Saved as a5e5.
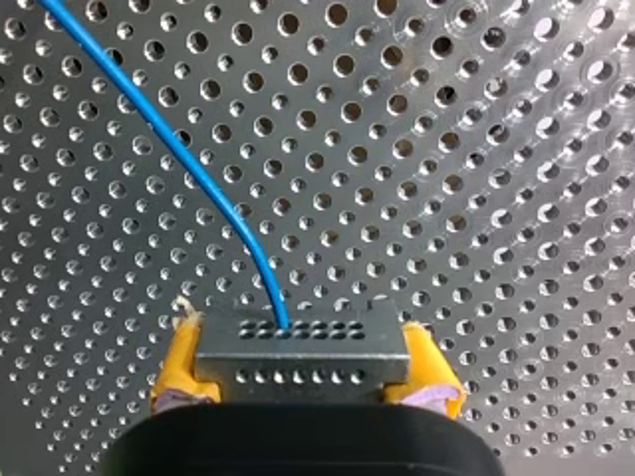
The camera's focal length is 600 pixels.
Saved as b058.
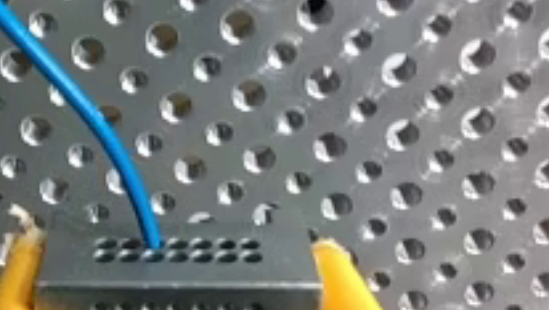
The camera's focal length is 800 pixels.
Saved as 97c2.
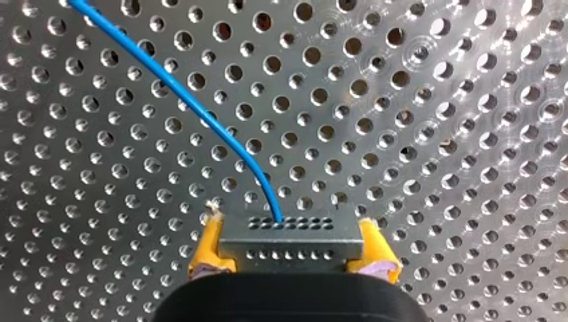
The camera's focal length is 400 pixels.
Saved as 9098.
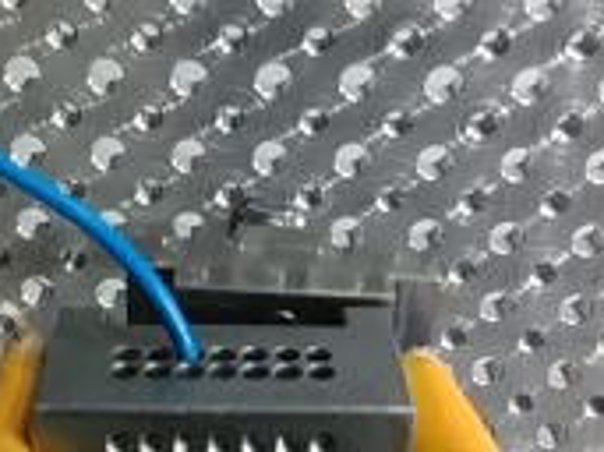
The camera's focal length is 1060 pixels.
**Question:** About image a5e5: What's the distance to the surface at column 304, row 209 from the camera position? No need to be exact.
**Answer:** 288 millimeters

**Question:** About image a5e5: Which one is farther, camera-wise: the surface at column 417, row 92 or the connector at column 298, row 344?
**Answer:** The surface at column 417, row 92

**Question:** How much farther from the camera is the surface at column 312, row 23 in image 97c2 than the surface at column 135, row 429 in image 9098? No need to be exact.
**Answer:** 66 millimeters

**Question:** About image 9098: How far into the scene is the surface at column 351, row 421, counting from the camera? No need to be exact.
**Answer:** 127 millimeters

